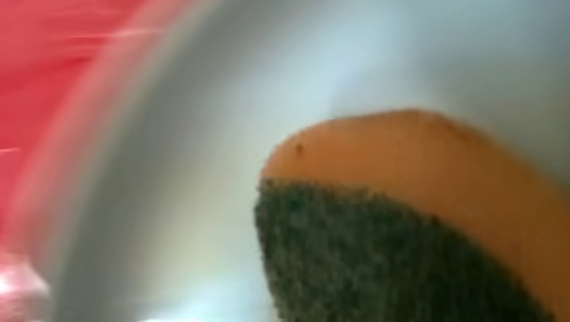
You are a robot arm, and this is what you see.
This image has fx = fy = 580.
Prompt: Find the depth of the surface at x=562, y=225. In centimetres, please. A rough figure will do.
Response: Close to 9 cm.

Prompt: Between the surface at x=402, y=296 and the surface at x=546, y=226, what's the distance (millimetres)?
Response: Roughly 27 mm in a straight line.

